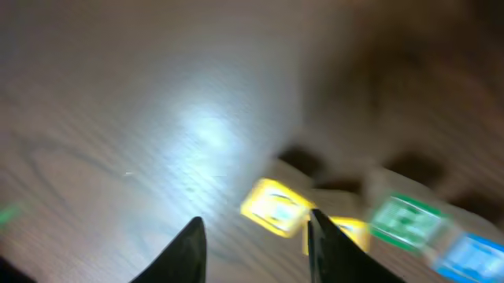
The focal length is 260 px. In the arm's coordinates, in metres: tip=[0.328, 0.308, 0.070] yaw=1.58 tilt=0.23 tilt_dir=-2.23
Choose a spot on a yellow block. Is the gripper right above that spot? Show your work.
Yellow block: pixel (273, 205)
Spot straight below the gripper: (266, 177)
Offset right in the image ≈ 0.005 m
Offset up in the image ≈ -0.017 m
Image right, in the arm's axes = (cos(yaw), sin(yaw)) = (cos(1.58), sin(1.58)) = (-0.009, 1.000)
Image up, in the arm's axes = (-sin(yaw), cos(yaw)) = (-1.000, -0.009)
Move = offset right × image right + offset up × image up = 0.005 × (-0.009, 1.000) + (-0.017) × (-1.000, -0.009) = (0.017, 0.005) m
New position = tip + move = (0.328, 0.308) + (0.017, 0.005) = (0.345, 0.313) m
Length of the move = √(0.017² + 0.005²) = 0.018 m
Lined up (within 0.02 m)? 0.018 < 0.02, so yes
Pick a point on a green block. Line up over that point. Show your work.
Green block: pixel (406, 222)
Spot straight below the gripper: (266, 177)
Offset right in the image ≈ 0.076 m
Offset up in the image ≈ -0.021 m
Image right, in the arm's axes = (cos(yaw), sin(yaw)) = (cos(1.58), sin(1.58)) = (-0.009, 1.000)
Image up, in the arm's axes = (-sin(yaw), cos(yaw)) = (-1.000, -0.009)
Move = offset right × image right + offset up × image up = 0.076 × (-0.009, 1.000) + (-0.021) × (-1.000, -0.009) = (0.020, 0.076) m
New position = tip + move = (0.328, 0.308) + (0.020, 0.076) = (0.348, 0.384) m
Length of the move = √(0.020² + 0.076²) = 0.079 m
Lined up already (within 0.02 m)? 0.079 ≥ 0.02, so no
